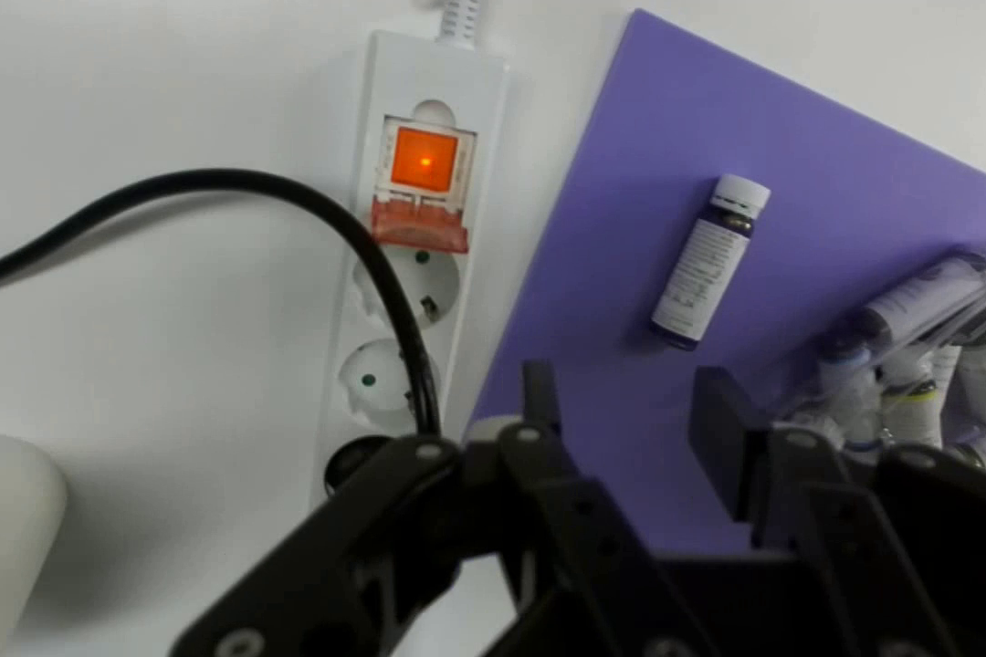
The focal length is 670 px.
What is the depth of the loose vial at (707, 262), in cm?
28.6
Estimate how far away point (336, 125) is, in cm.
26.3
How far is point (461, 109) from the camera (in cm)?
23.1
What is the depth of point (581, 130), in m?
0.28
